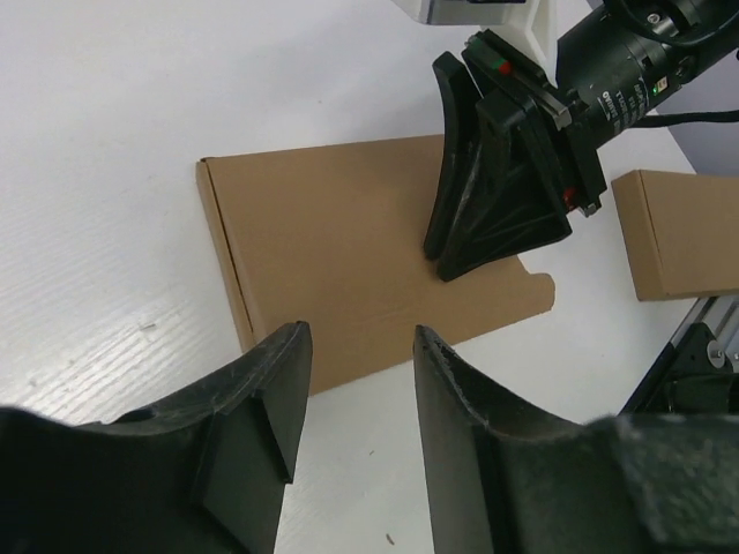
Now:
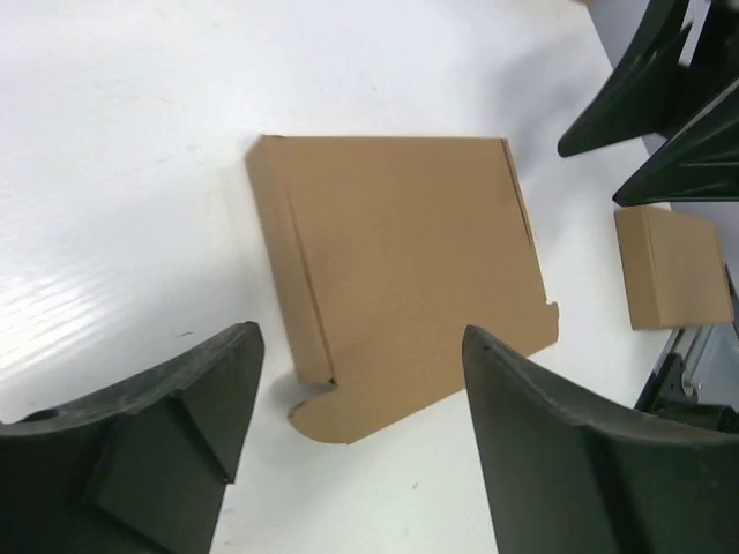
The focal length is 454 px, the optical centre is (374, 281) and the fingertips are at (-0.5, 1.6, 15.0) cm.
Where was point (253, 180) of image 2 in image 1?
[201, 196]
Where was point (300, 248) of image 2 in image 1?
[228, 246]
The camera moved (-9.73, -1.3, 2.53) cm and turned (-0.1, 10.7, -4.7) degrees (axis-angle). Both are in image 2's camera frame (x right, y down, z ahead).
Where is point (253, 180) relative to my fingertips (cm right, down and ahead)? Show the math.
Match in image 1: (201, 196)
Lens distortion: small
Without the rotation = (201, 196) rotated by (0.1, -10.7, 4.7) degrees = (104, 168)
Disparity in x = 104 - 253 = -149 px
Pixels from centre = 104 - 374 = -270 px
Depth = (focal length * move right - pixels from centre * move ahead) / disparity = (454 * (-9.73) - (-270) * 2.53) / (-149) = (-4417.42 - (-683.1)) / (-149) = -3734.32 / (-149) = 25.1 cm
Right of the camera = (x - centre x) * depth / focal length = (253 - 374) * 25.1 / 454 = -6.7 cm
Down from the camera = (y - centre y) * depth / focal length = (180 - 281) * 25.1 / 454 = -5.6 cm
From the fingertips = (right, down, depth) - fingertips = (-6.7, -5.6, 25.1) - (-0.5, 1.6, 15.0) = (-6.2, -7.2, 10.1) cm
Would closing now pinch that exact spot? no
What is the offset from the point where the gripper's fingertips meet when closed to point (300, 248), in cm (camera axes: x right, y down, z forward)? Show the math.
Match in image 1: (228, 246)
Lens distortion: small
Without the rotation = (228, 246) rotated by (0.1, -10.7, 4.7) degrees = (131, 226)
Disparity in x = 131 - 300 = -169 px
Pixels from centre = 131 - 374 = -243 px
Depth = (focal length * move right - pixels from centre * move ahead) / disparity = (454 * (-9.73) - (-243) * 2.53) / (-169) = (-4417.42 - (-614.79)) / (-169) = -3802.63 / (-169) = 22.5 cm
Right of the camera = (x - centre x) * depth / focal length = (300 - 374) * 22.5 / 454 = -3.7 cm
Down from the camera = (y - centre y) * depth / focal length = (248 - 281) * 22.5 / 454 = -1.6 cm
From the fingertips = (right, down, depth) - fingertips = (-3.7, -1.6, 22.5) - (-0.5, 1.6, 15.0) = (-3.2, -3.2, 7.5) cm
Would closing now pinch that exact spot? no
